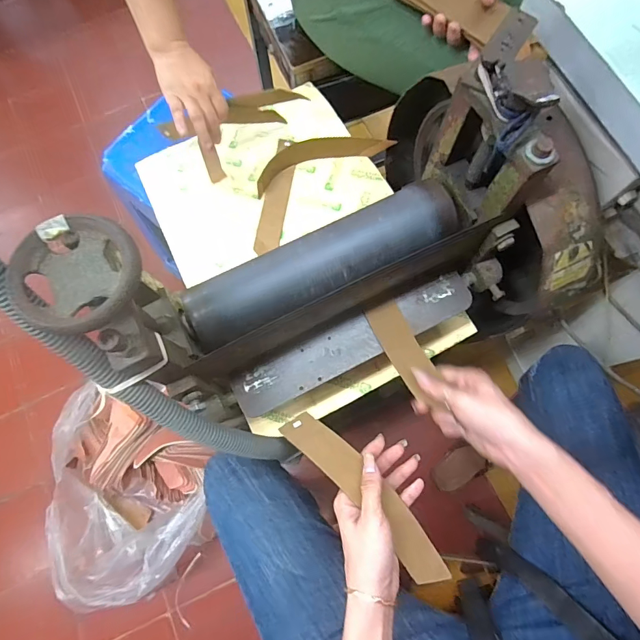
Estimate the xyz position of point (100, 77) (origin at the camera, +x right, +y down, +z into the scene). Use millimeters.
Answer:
(-663, -734, 1212)

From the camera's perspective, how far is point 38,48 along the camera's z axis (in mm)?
1272

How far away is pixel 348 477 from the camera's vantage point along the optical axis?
1.311 feet

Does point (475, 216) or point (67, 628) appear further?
point (67, 628)

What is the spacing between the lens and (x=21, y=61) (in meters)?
1.281

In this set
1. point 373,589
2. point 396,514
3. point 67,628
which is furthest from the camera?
point 67,628

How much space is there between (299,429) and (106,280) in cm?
25.7

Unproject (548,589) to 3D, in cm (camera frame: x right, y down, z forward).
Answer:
(22.9, 27.0, 40.2)

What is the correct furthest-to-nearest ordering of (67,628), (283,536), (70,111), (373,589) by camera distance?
(70,111), (67,628), (283,536), (373,589)

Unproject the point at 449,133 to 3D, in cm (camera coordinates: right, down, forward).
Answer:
(13.1, -18.9, 40.6)

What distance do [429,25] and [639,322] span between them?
19.89 inches

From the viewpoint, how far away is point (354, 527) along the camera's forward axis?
1.193 feet

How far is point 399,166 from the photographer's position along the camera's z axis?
0.639 metres

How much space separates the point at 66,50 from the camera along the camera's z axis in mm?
1248

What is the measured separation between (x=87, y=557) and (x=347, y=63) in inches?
41.49

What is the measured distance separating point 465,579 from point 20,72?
1.765 metres

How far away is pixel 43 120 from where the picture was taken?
48.70 inches

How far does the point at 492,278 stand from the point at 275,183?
358 mm

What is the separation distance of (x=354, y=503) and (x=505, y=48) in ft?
1.441

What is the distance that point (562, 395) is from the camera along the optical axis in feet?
1.692

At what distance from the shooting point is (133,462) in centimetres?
82.1

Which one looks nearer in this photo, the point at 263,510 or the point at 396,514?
the point at 396,514
